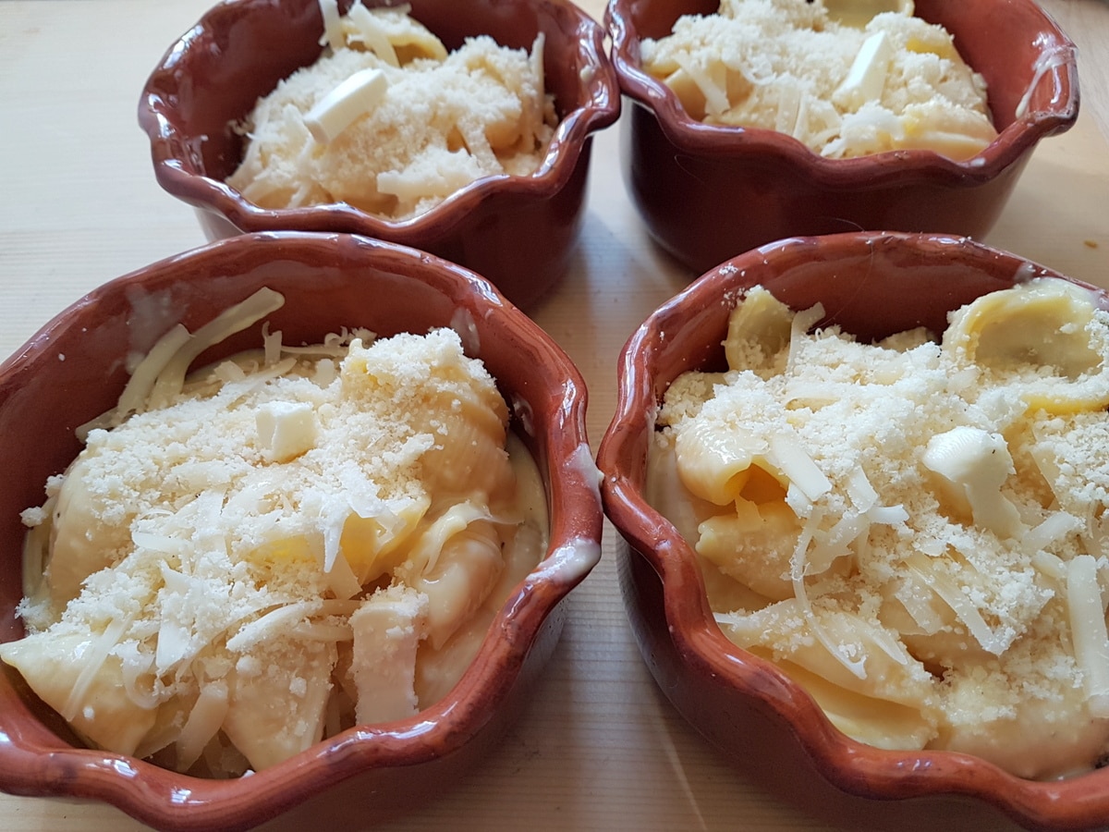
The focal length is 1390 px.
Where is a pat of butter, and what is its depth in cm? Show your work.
Pixel: (977, 475)
Endpoints: (948, 431), (1016, 534)
Span in the image = sqrt((1016 - 948)**2 + (534 - 431)**2) = 123 px
Actual span ~ 2.1 cm
Distance from the camera = focal length * actual span / span in the image = 1390 * 2.1 / 123 = 23.7 cm
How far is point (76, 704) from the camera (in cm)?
22.6
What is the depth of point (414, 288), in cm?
27.2
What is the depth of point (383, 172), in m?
0.301
